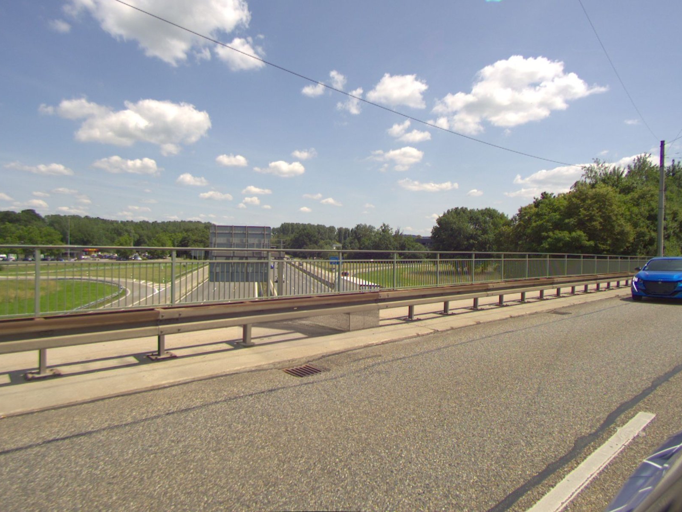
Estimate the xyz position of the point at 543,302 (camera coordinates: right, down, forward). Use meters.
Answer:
(5.71, 1.28, 12.39)

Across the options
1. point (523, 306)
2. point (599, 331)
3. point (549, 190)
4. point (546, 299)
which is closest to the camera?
point (599, 331)

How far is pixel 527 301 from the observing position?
12.4 m

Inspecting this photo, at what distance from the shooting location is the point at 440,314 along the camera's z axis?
9744 mm

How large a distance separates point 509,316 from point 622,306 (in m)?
4.77

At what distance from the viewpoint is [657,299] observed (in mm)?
14313

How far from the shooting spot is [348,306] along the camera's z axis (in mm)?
7250

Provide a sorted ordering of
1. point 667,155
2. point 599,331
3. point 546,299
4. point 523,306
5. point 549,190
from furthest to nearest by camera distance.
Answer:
point 549,190 → point 667,155 → point 546,299 → point 523,306 → point 599,331

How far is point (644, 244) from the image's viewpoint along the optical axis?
139ft

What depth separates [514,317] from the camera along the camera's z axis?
1003 centimetres

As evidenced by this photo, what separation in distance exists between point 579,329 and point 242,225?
2767 centimetres

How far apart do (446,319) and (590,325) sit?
301 cm

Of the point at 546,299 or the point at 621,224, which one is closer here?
the point at 546,299

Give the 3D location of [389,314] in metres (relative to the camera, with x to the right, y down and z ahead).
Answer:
(1.07, 1.24, 9.49)

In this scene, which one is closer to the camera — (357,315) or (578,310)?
(357,315)

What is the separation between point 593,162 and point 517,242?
41957 mm

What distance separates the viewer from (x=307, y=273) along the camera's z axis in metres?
11.4

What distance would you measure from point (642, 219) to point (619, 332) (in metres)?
42.0

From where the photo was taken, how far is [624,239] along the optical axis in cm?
3918

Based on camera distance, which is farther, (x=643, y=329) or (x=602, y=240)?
(x=602, y=240)

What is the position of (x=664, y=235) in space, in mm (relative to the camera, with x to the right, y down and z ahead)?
(30871, -1922, 42459)

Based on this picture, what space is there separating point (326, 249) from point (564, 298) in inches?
300

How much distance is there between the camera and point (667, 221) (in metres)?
44.0
